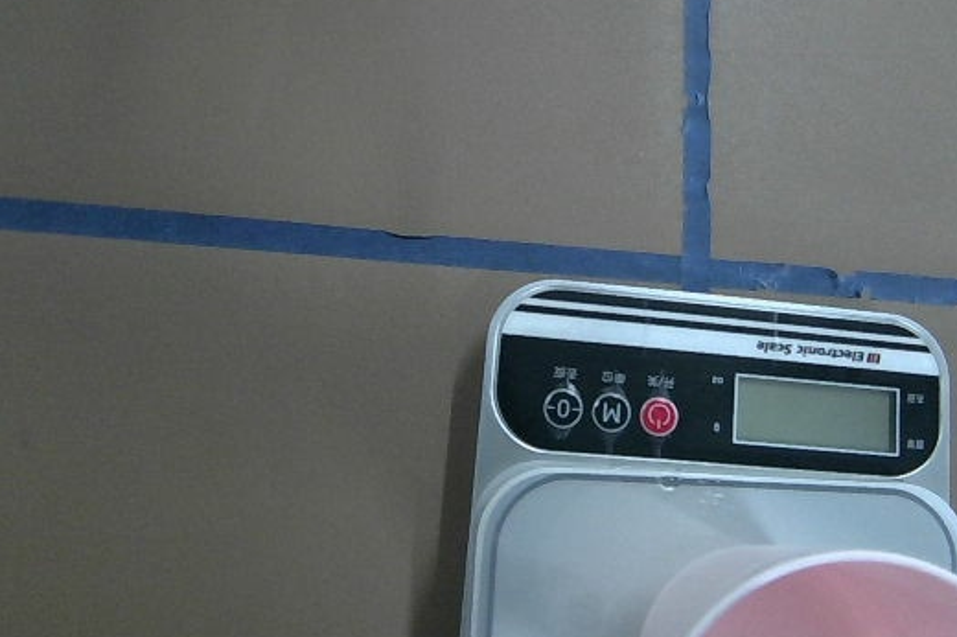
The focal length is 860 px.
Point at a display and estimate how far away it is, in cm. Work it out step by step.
Position in the image: (777, 411)
Edge pixels: (735, 408), (897, 420)
Size in pixels = √((897 - 735)² + (420 - 408)²) = 162 px
Physical size ≈ 5.3 cm
Distance from the camera = focal length · physical size / size in pixels = 860 · 5.3 / 162 = 28.1 cm
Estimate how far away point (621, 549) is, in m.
0.235
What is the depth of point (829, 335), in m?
0.272
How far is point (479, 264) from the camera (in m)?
0.277
